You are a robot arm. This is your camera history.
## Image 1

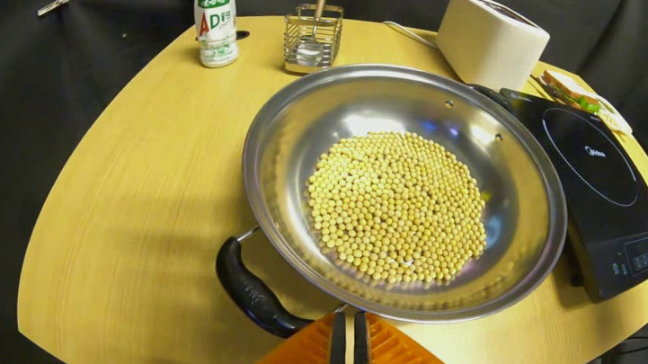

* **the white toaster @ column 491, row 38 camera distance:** 34.3 cm
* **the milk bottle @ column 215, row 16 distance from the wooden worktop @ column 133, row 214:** 33.8 cm
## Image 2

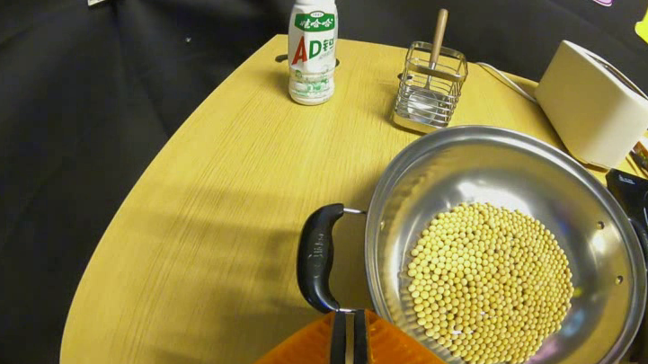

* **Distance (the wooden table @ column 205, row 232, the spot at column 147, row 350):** 14.0 cm
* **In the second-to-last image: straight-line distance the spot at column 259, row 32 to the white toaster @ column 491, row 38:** 45.4 cm
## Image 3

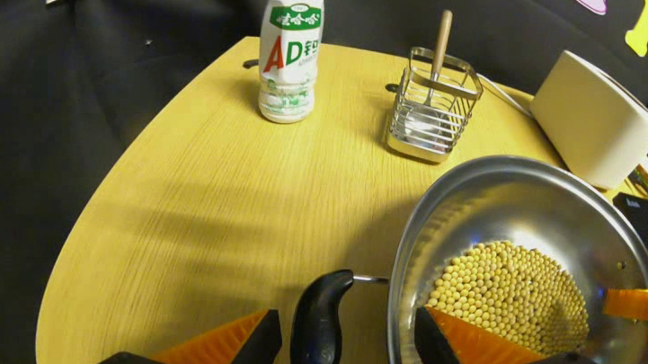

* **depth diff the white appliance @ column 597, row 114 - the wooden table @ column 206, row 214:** 3.8 cm
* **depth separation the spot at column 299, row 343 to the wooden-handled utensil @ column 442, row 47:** 17.3 cm
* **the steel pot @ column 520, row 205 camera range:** 22.5 cm
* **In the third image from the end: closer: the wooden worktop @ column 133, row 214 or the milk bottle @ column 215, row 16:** the wooden worktop
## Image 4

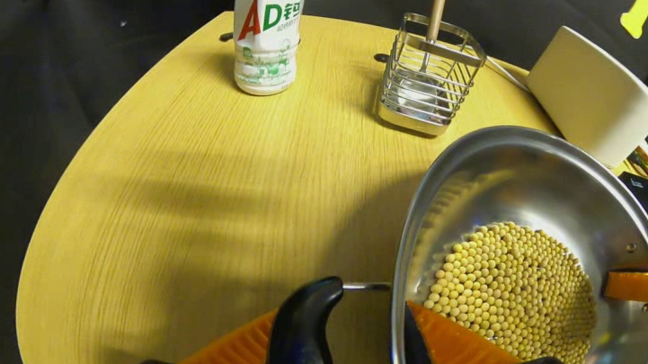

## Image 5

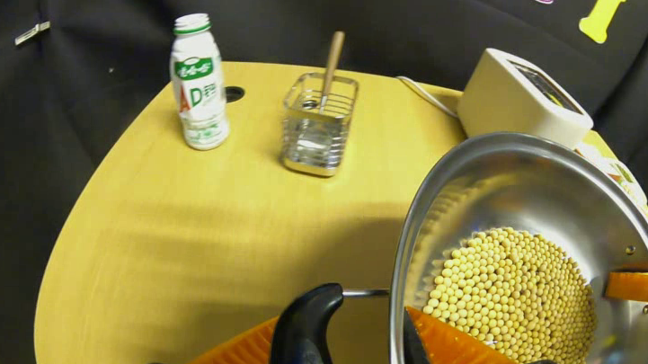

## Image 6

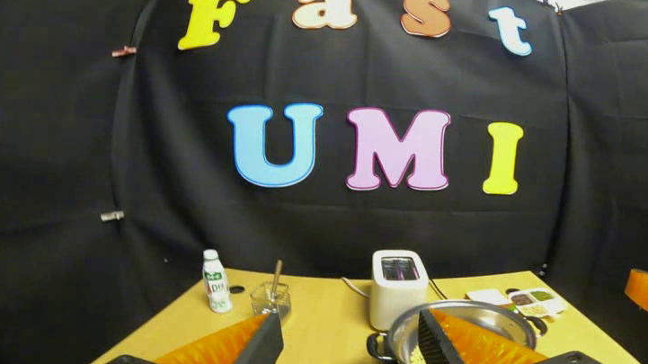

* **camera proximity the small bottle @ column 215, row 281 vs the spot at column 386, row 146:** the small bottle @ column 215, row 281
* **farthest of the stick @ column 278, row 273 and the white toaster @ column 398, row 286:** the stick
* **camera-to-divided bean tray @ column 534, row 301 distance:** 58.0 cm
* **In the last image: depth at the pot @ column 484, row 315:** 50.2 cm
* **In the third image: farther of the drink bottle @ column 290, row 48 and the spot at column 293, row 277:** the drink bottle @ column 290, row 48
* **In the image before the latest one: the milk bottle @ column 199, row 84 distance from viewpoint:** 30.3 cm
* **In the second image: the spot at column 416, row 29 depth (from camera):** 59.5 cm
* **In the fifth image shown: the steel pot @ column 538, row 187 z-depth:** 19.5 cm
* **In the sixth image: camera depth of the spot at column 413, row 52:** 94.0 cm
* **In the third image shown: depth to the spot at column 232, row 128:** 30.6 cm
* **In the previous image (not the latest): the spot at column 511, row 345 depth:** 13.7 cm
